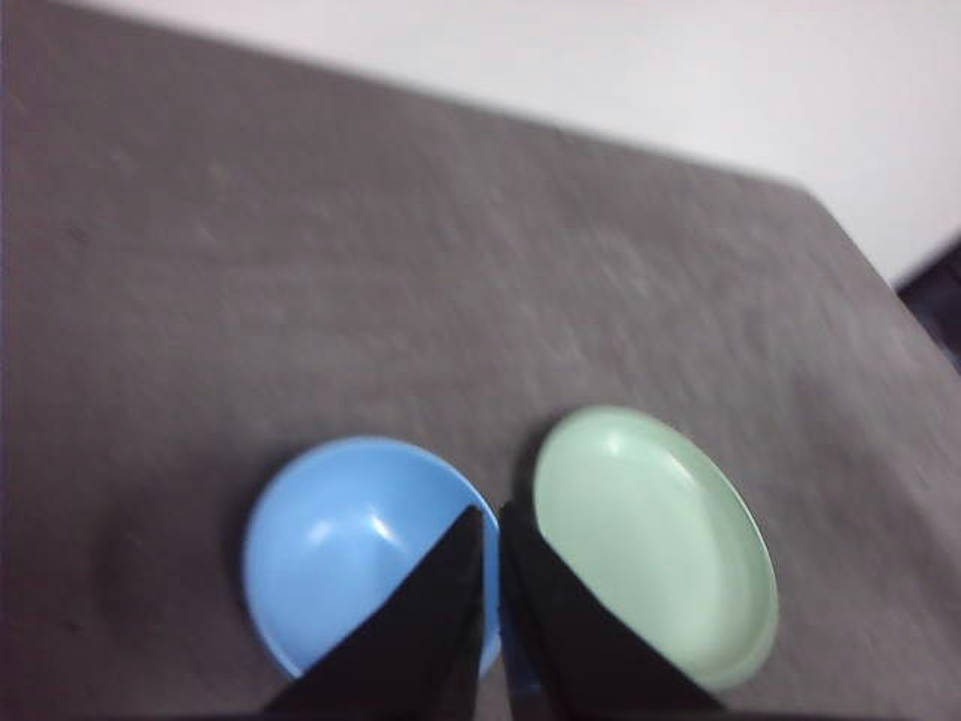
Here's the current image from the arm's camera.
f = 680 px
the bowl located at column 638, row 511 approach depth from the fingertips	32.7 centimeters.
the bowl located at column 638, row 511 left-right relation to gripper	Right.
